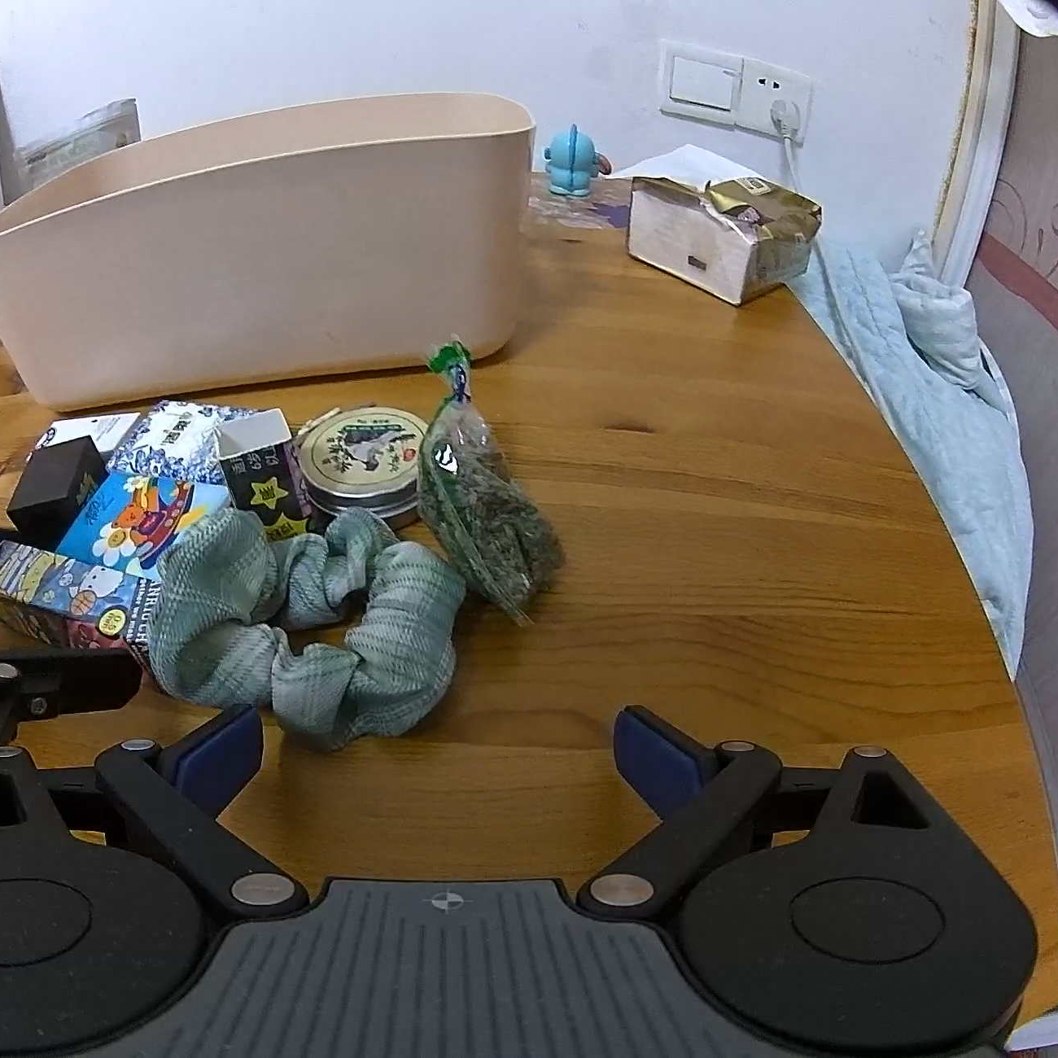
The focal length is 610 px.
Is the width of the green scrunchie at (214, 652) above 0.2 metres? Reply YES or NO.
NO
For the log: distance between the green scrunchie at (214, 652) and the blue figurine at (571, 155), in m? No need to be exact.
About 0.53 metres apart.
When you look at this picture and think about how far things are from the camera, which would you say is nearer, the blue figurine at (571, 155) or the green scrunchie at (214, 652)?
The nearer one is the green scrunchie.
